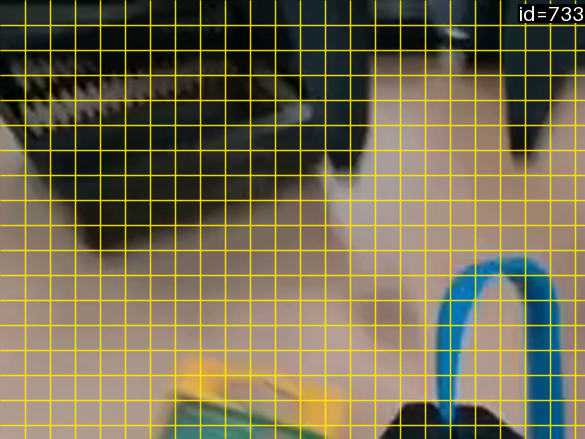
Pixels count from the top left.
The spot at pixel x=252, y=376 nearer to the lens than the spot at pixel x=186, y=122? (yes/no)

yes

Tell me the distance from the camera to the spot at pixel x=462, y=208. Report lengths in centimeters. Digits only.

45.2

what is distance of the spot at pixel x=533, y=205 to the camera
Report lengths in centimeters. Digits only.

45.7

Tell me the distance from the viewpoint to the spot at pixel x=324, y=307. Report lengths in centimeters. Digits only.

40.0

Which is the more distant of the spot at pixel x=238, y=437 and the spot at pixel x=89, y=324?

spot at pixel x=89, y=324

